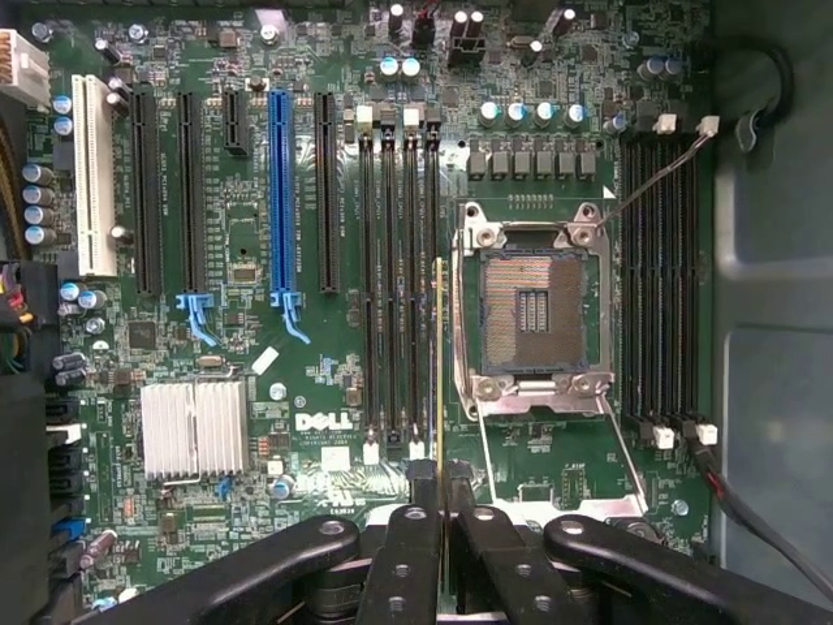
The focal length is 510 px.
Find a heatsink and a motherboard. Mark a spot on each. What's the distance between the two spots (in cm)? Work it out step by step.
Heatsink: pixel (191, 422), depth: about 23.2 cm
Motherboard: pixel (336, 253), depth: about 23.6 cm
Gap across the image: about 10.1 cm
Depth gap = 23.6 - 23.2 = 0.4 cm
Total distance = sqrt(gap across the image^2 + depth gap^2) = sqrt(10.1^2 + 0.4^2) = 10.1 cm
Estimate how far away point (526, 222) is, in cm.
24.3
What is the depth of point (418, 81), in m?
0.24
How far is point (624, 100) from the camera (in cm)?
24.5
